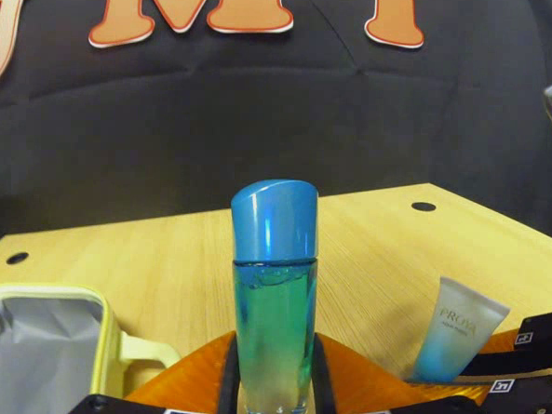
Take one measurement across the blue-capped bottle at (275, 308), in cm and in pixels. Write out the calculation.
Physical size ≈ 3.2 cm
Edge pixels: (236, 308), (314, 308)
Apparent size = 314 − 236 = 78 px
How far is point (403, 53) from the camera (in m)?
0.565
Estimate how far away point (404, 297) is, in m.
0.345
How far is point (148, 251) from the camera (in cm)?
50.0
